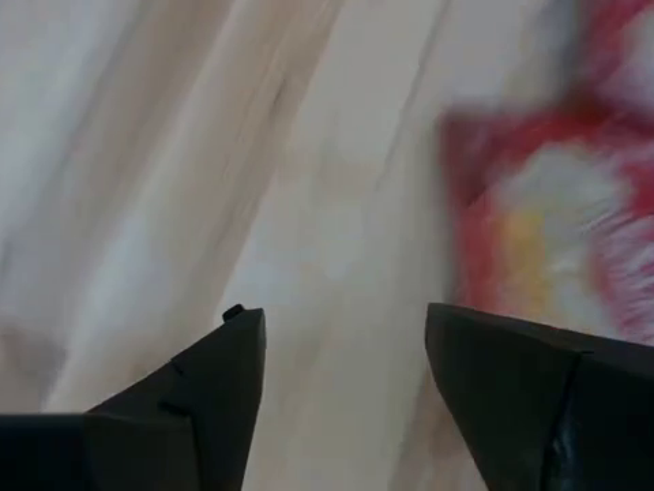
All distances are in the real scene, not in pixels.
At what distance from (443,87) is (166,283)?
0.162 m

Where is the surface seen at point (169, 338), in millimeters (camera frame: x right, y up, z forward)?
(-63, -37, 172)

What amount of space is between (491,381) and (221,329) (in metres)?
0.052

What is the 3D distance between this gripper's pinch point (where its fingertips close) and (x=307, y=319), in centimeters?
8.0

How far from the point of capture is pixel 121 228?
0.569 ft

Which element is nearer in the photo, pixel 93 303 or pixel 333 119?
pixel 93 303

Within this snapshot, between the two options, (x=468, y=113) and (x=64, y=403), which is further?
(x=468, y=113)

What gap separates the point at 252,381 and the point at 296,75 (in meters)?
0.156

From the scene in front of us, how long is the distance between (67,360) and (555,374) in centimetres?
16.5

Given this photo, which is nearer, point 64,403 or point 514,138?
point 64,403

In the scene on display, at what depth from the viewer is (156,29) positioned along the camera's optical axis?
190mm

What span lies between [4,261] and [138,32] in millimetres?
110

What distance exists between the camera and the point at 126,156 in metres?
0.178

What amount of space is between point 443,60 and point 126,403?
0.720ft

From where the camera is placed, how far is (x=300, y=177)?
0.197 meters

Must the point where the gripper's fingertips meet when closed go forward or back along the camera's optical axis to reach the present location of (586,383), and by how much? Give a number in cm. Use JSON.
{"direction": "back", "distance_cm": 5.1}

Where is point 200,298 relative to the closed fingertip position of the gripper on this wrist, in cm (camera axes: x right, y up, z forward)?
(-5.6, -0.1, 6.8)

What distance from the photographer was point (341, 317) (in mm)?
192

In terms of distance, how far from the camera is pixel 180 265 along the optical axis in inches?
7.00

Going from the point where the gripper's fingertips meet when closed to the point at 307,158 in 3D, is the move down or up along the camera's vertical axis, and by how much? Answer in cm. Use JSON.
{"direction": "up", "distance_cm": 5.9}

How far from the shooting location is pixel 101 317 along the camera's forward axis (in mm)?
167

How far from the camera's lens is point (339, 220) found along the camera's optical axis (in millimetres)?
199

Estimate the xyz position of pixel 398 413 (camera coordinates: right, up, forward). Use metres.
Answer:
(0.031, -0.073, 0.192)

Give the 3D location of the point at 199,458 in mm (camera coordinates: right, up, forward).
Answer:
(-18, -30, 61)

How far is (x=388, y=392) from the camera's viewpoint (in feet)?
0.631
